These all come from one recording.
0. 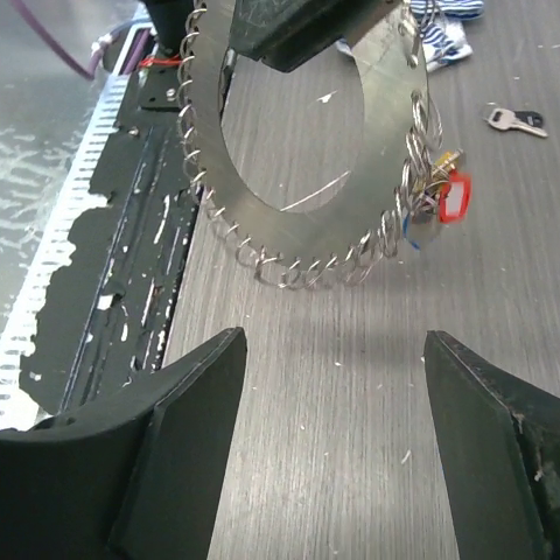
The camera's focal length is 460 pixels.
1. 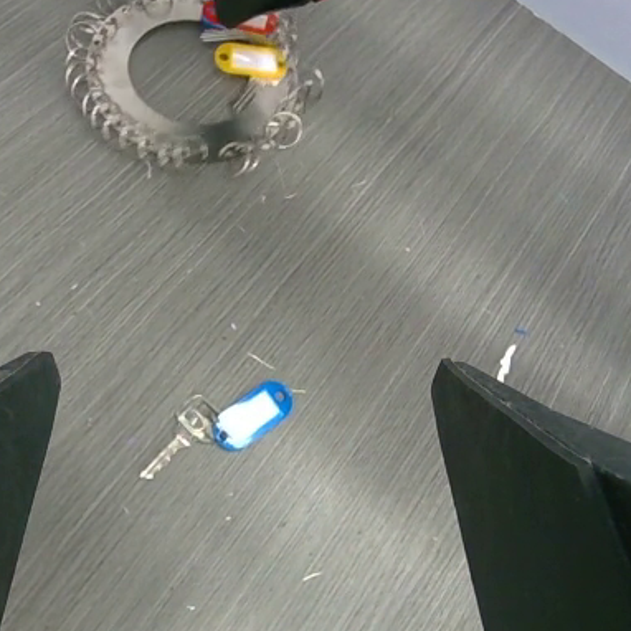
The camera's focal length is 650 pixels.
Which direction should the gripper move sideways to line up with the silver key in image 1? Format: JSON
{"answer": "left"}
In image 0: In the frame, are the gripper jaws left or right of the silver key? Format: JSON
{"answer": "left"}
